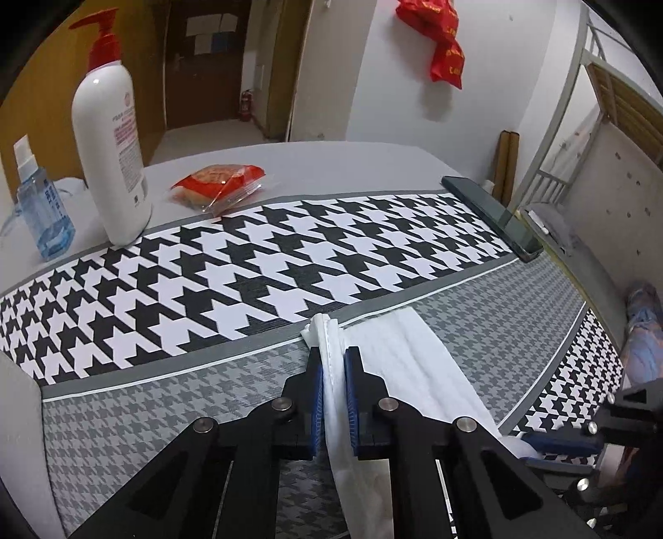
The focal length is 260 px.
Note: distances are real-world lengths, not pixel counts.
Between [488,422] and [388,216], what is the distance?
19.3 cm

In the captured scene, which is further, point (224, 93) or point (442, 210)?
point (224, 93)

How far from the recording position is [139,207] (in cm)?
15.6

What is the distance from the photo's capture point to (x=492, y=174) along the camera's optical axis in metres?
1.766

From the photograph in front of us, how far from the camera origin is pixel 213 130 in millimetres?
2401

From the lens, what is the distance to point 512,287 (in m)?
0.204

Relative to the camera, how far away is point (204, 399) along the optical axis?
0.106 meters

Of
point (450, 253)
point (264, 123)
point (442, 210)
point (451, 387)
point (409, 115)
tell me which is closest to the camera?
point (451, 387)

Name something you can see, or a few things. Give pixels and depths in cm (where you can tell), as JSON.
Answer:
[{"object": "dark phone", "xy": [492, 216], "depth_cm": 26.6}, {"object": "houndstooth table mat", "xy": [248, 270], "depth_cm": 16.3}, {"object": "red snack packet", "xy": [218, 186], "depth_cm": 18.5}, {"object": "white pump bottle", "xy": [110, 157]}, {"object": "white cloth", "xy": [414, 365], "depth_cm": 13.8}, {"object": "blue spray bottle", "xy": [42, 207]}]

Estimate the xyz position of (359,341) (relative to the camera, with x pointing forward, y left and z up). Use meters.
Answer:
(0.142, -0.015, -0.030)

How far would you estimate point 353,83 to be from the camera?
904 millimetres

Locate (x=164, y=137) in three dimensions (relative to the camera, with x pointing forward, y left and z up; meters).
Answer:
(2.226, 2.090, 1.874)

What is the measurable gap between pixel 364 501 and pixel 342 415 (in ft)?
0.137

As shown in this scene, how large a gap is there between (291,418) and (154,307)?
0.119 meters

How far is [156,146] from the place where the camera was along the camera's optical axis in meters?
1.971

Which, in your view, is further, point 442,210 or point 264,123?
point 264,123

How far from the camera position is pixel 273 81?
5.915ft

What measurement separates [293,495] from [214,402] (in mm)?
58
